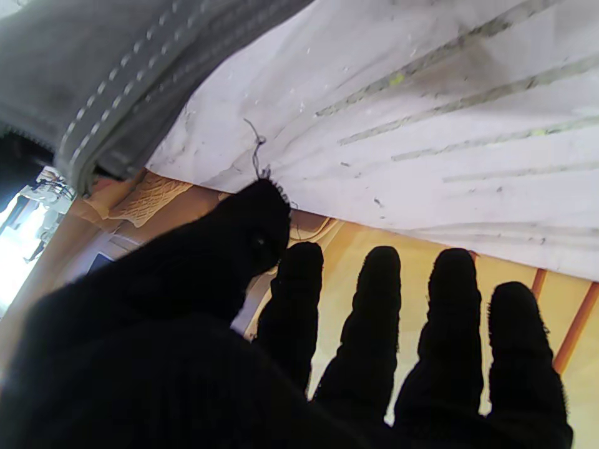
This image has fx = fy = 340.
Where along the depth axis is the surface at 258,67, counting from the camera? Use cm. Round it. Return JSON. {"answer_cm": 29}
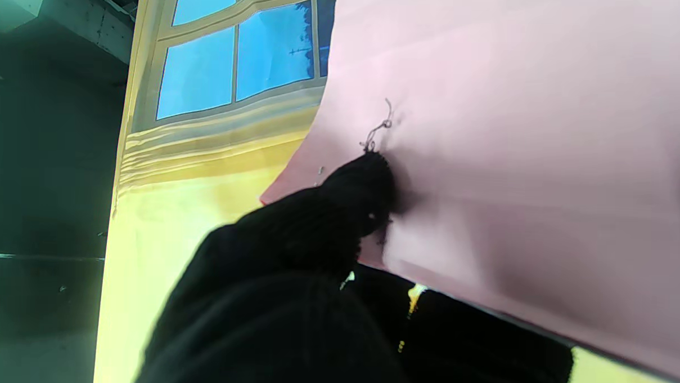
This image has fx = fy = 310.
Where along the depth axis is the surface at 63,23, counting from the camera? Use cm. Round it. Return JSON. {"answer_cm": 225}
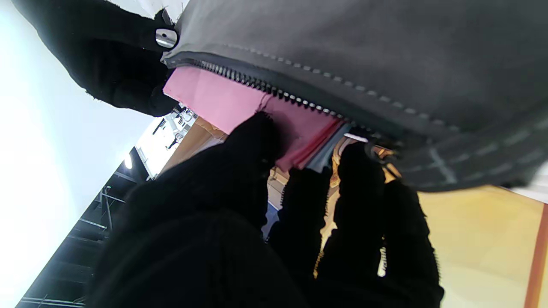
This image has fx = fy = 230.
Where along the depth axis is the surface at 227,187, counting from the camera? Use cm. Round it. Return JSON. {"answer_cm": 7}
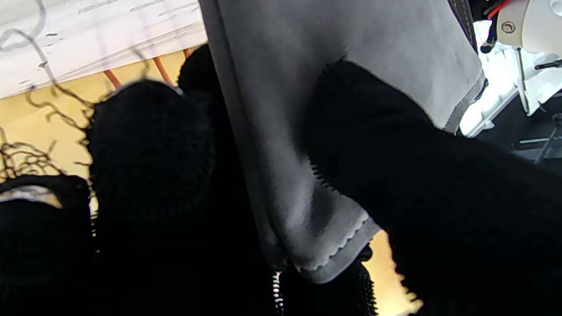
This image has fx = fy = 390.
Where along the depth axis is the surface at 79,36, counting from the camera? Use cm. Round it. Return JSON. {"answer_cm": 37}
